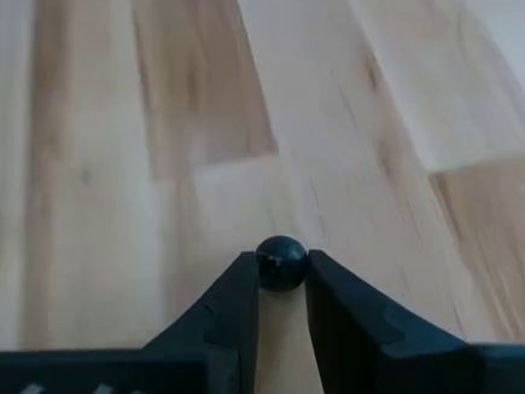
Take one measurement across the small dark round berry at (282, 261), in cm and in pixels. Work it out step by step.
Actual span ≈ 1.5 cm
Edge pixels: (278, 235), (287, 290)
Apparent span = √((287 - 278)² + (290 - 235)²) = 56 px
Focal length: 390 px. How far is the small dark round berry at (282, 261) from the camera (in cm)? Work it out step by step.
Distance from the camera = focal length × actual span / apparent span = 390 × 1.5 / 56 = 10.4 cm
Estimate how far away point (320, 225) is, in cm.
12.3
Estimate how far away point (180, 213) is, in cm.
12.8
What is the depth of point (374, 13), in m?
0.159
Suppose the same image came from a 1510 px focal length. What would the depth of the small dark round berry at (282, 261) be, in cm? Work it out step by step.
Distance from the camera = focal length × actual span / apparent span = 1510 × 1.5 / 56 = 40.4 cm
